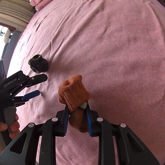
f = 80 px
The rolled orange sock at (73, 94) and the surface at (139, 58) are 0.129 meters apart.
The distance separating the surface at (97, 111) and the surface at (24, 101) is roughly 0.216 meters.
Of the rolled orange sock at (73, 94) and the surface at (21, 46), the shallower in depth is the rolled orange sock at (73, 94).
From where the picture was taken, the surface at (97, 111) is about 0.137 meters away.
